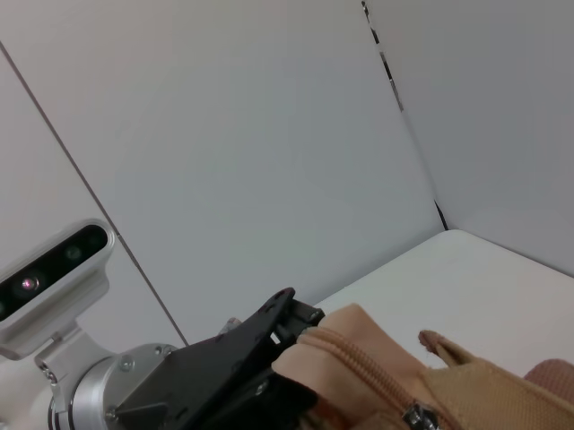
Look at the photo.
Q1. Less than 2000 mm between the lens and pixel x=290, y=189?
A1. Yes.

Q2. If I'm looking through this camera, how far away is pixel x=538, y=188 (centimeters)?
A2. Approx. 57 cm.

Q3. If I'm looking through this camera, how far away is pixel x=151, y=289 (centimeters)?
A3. Approx. 70 cm.

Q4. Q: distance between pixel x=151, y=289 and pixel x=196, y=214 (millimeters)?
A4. Approx. 115 mm.

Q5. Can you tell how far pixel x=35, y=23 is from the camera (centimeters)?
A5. Approx. 59 cm.

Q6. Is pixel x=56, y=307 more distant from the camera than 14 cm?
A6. Yes.

